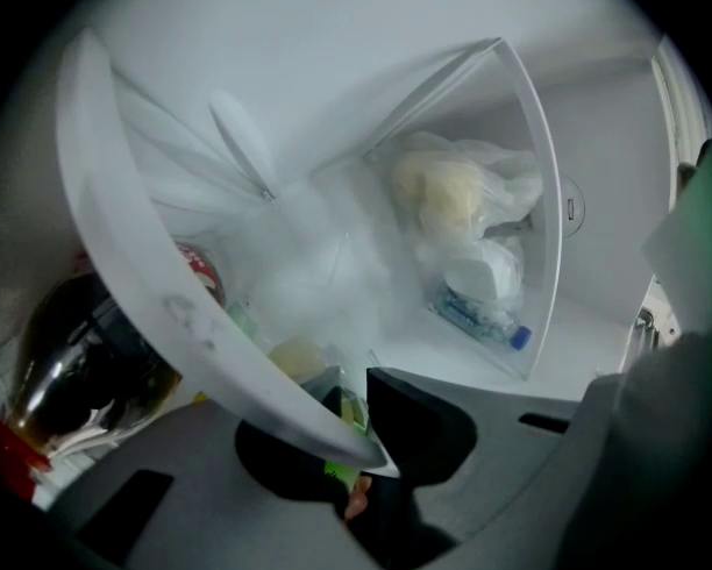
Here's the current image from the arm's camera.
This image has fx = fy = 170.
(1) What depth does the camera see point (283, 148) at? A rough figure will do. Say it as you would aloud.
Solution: Thirteen centimetres
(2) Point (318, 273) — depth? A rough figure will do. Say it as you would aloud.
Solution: Thirty-three centimetres
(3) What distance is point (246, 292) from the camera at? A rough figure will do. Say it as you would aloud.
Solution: Twenty-nine centimetres
